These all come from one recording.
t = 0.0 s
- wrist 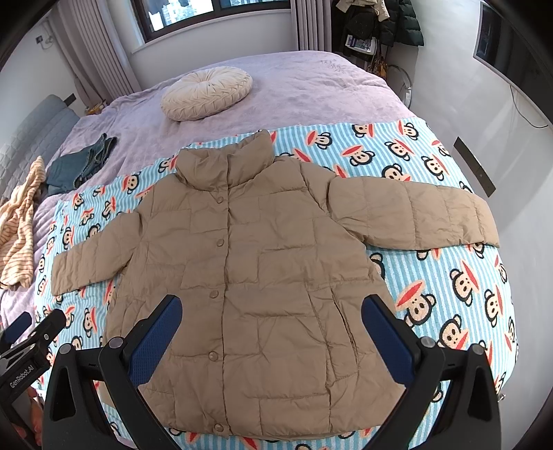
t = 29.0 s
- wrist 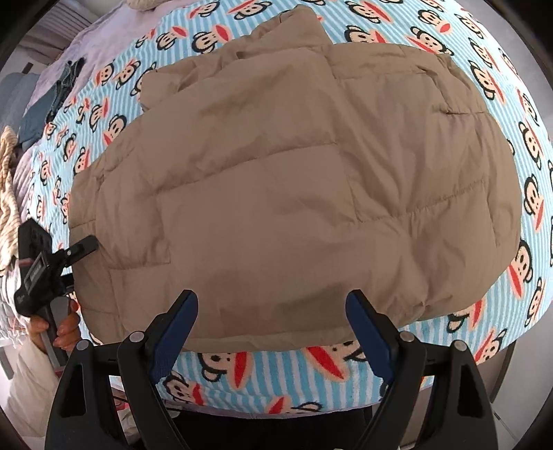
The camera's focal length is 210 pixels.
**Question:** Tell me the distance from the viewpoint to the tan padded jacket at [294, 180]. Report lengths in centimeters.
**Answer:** Approximately 13.0 centimetres.

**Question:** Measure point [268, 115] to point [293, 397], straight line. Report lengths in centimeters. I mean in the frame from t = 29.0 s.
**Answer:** Approximately 26.3 centimetres.

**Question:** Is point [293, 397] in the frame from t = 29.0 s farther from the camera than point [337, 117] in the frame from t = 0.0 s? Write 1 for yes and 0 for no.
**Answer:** 0

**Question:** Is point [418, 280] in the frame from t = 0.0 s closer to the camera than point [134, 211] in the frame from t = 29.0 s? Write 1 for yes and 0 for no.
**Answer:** 0

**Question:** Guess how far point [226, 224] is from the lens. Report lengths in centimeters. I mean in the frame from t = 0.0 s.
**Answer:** Approximately 40.0 centimetres.

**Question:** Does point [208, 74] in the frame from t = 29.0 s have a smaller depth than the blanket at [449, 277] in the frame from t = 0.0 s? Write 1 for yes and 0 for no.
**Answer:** 1

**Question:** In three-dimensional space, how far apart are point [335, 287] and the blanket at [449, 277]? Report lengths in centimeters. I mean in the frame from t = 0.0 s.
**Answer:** Approximately 23.6 centimetres.

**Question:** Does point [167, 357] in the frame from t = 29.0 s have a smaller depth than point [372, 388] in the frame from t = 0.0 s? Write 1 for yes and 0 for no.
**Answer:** 1

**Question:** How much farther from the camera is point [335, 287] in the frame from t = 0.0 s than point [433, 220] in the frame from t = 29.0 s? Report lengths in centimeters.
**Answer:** 20.3 centimetres.

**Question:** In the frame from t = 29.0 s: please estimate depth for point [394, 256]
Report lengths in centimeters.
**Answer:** Approximately 12.1 centimetres.

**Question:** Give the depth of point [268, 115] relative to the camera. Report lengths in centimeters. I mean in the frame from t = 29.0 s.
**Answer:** Approximately 13.0 centimetres.

